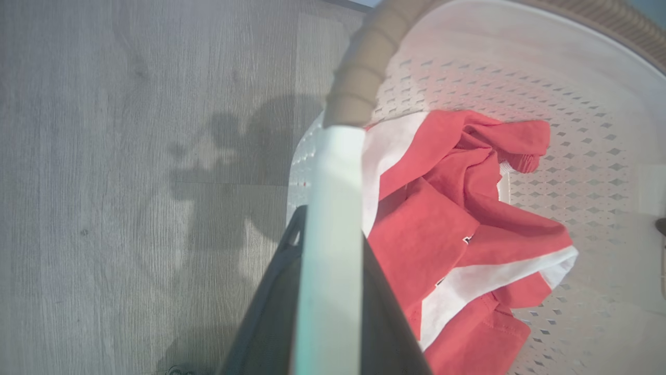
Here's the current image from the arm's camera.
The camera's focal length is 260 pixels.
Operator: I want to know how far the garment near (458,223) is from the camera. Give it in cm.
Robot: Approximately 16.6 cm
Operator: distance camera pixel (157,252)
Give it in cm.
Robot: Approximately 38.9 cm
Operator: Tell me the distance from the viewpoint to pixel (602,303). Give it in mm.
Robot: Approximately 196 mm
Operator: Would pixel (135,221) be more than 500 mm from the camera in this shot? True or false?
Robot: False
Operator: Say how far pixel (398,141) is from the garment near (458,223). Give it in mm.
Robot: Approximately 67 mm
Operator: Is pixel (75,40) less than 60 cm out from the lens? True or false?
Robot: True
